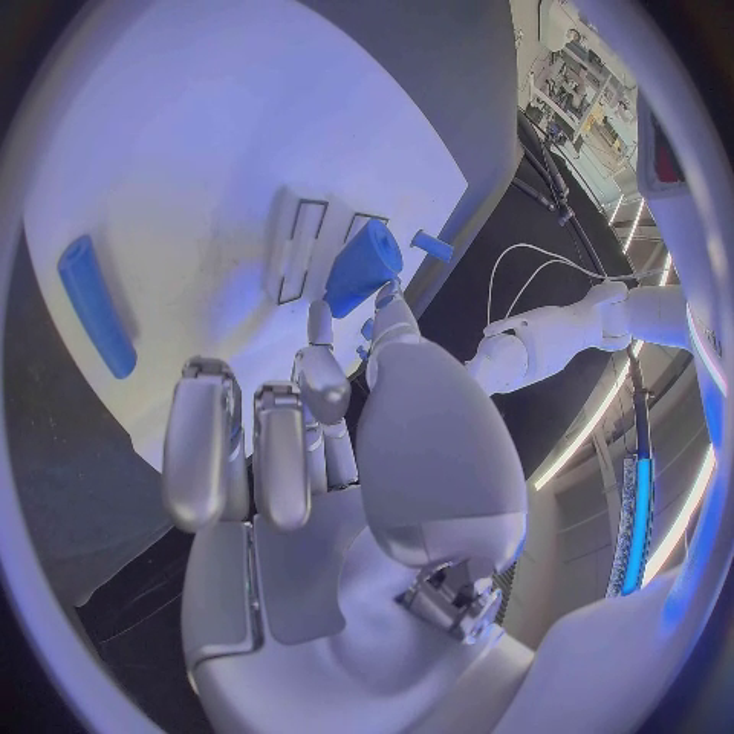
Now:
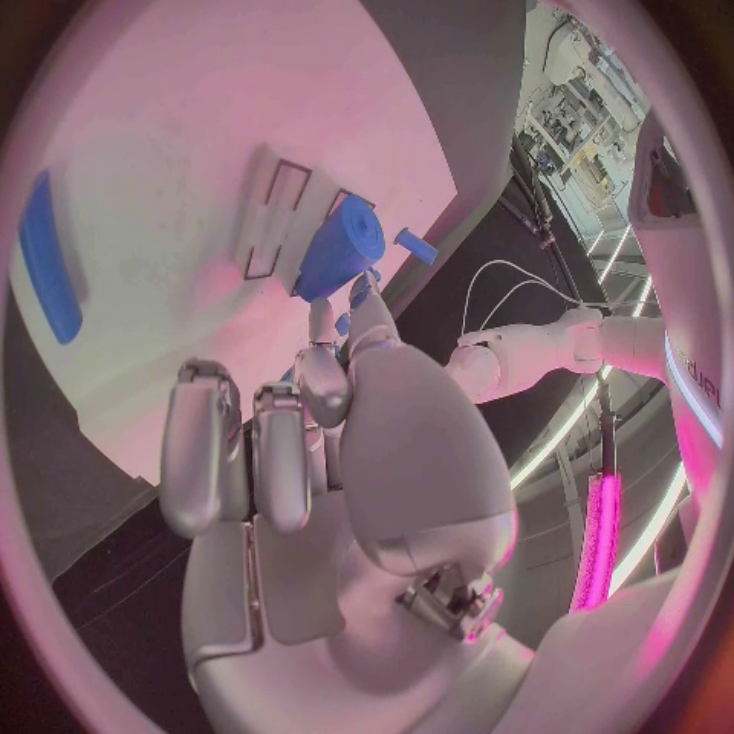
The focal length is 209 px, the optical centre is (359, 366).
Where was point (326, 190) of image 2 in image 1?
[343, 216]
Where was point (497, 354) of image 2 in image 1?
[524, 340]
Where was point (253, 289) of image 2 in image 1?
[285, 312]
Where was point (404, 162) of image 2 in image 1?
[411, 172]
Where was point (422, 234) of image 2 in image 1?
[437, 233]
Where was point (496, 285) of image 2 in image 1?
[518, 269]
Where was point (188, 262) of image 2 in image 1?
[228, 297]
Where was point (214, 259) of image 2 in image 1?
[250, 291]
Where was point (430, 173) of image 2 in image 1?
[438, 175]
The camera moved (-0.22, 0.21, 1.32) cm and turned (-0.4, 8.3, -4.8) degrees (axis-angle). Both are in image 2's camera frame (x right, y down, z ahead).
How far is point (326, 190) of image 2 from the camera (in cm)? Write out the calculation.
Match in image 1: (343, 216)
Lens distortion: too large to triangulate
Depth ≈ 10.6 cm
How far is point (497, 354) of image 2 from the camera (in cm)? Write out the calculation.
Match in image 1: (524, 340)
Lens distortion: too large to triangulate
Depth ≈ 33.7 cm
